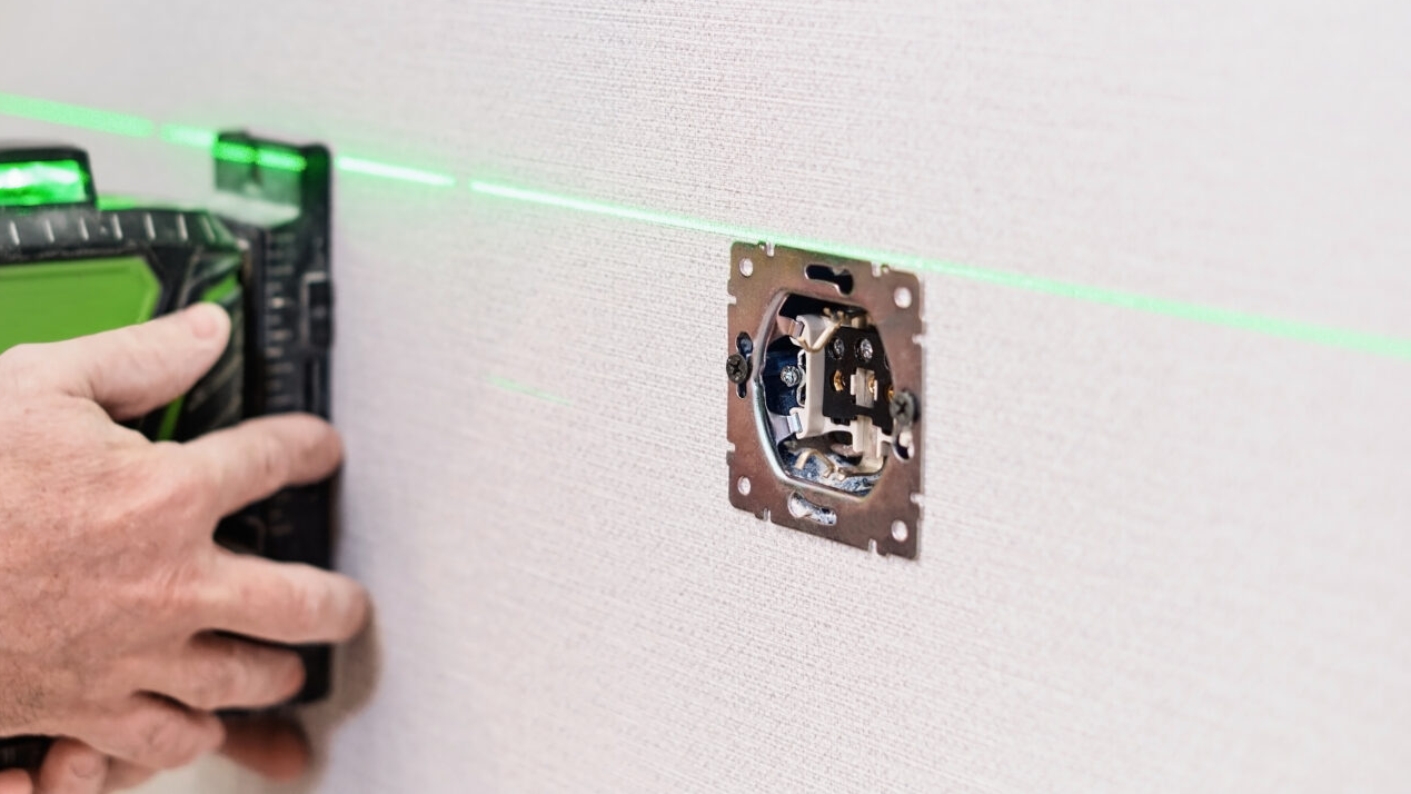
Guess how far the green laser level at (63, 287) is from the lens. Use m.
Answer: 0.649
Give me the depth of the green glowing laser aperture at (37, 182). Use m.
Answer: 0.659
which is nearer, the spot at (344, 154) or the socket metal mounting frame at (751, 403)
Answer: socket metal mounting frame at (751, 403)
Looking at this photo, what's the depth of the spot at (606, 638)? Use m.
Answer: 0.610
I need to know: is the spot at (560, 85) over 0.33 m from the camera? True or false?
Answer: True
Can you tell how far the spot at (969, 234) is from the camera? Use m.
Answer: 0.513
